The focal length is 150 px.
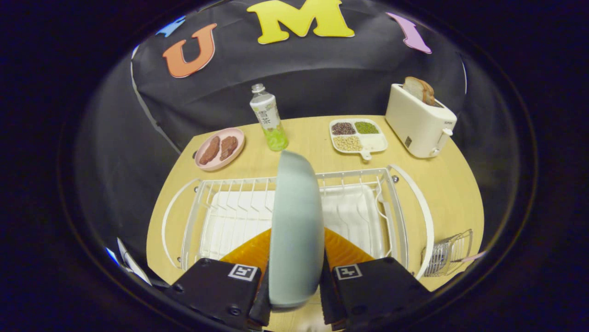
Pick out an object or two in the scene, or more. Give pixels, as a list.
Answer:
- dish rack (220,203)
- wooden table (441,184)

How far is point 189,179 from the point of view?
0.403 m

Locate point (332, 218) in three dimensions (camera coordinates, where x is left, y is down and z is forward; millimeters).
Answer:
(-68, 113, 279)

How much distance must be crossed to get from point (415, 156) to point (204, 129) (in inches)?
37.78

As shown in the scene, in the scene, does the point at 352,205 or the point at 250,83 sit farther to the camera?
the point at 250,83

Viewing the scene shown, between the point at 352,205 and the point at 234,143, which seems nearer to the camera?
the point at 352,205

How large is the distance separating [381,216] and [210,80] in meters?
0.806

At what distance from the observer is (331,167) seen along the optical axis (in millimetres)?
374

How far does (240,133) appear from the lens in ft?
1.639

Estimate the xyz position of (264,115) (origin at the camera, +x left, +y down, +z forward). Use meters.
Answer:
(0.088, -0.157, 0.347)

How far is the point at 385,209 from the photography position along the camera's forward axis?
0.822 ft

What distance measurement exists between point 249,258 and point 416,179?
0.433 metres

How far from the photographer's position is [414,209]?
0.262 m

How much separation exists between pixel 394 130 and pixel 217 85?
0.725 metres

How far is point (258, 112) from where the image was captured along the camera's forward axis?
0.341 meters

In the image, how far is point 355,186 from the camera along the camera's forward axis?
0.318m

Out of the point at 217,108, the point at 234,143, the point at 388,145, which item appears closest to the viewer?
the point at 388,145

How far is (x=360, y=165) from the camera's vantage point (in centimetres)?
36.8
